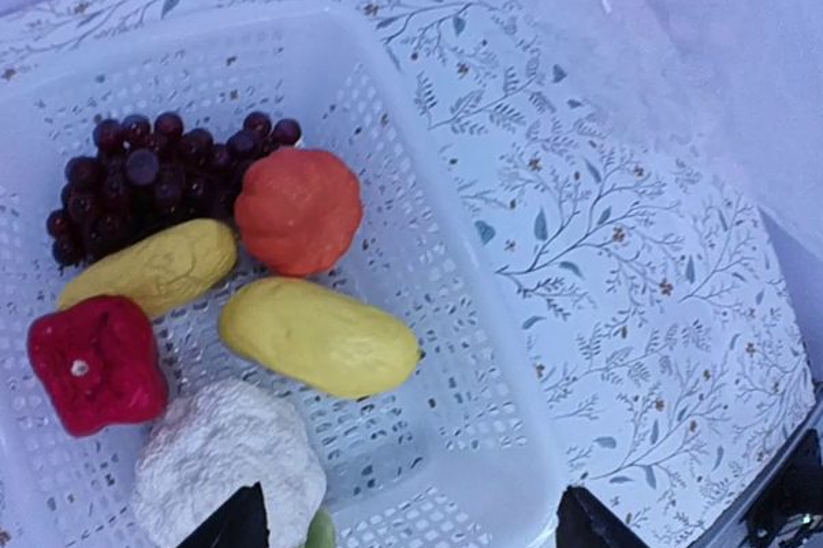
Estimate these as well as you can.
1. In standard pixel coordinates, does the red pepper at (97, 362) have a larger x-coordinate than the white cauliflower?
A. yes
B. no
B
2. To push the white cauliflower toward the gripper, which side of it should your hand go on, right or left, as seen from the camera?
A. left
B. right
A
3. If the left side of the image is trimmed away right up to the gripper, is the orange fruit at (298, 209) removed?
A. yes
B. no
A
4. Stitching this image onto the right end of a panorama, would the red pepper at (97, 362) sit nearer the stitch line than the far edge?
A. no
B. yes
B
